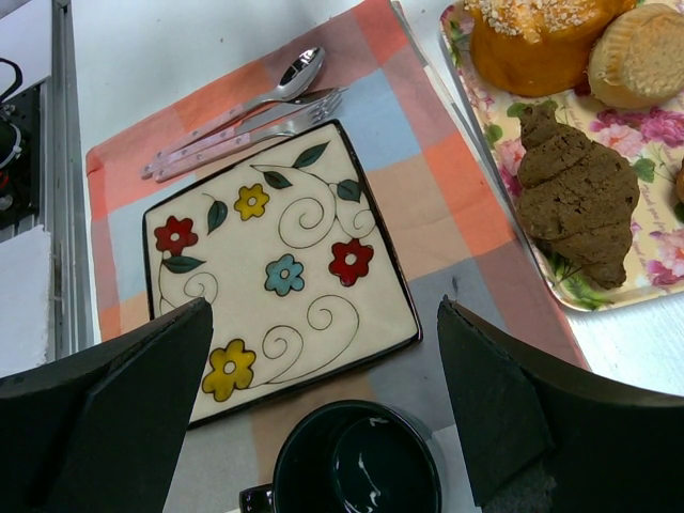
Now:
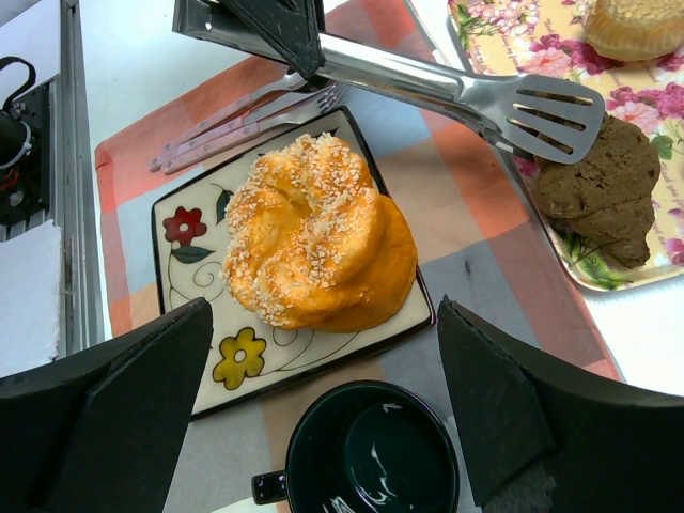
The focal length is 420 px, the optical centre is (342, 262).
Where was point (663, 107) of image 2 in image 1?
[646, 130]
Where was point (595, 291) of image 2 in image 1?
[577, 311]
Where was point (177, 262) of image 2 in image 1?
[168, 272]
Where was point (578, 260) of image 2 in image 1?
[562, 279]
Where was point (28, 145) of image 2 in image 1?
[18, 149]
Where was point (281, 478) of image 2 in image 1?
[268, 493]
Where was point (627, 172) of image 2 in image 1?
[605, 198]
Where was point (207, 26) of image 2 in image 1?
moved
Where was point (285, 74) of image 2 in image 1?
[278, 85]
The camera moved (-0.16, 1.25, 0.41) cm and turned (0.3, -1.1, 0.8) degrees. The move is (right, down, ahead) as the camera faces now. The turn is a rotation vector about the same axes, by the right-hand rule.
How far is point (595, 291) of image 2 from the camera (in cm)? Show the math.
Same point in image 1: (577, 311)
Lens distortion: small
Without the rotation = (577, 311) rotated by (-0.3, 1.1, -0.8) degrees = (589, 310)
Shift in y = 310 - 291 = 19 px
Pixels from centre = 310 - 262 = 48 px
Depth = (focal length * move down - pixels from centre * move ahead) / shift = (420 * 1.25 - 48 * 0.41) / 19 = (525 - 19.68) / 19 = 505.32 / 19 = 26.6 cm
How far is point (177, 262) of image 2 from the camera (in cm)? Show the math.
Same point in image 1: (168, 272)
Lens distortion: small
Without the rotation = (168, 272) rotated by (-0.3, 1.1, -0.8) degrees = (178, 276)
Shift in y = 276 - 262 = 14 px
Pixels from centre = 276 - 262 = 14 px
Depth = (focal length * move down - pixels from centre * move ahead) / shift = (420 * 1.25 - 14 * 0.41) / 14 = (525 - 5.74) / 14 = 519.26 / 14 = 37.1 cm
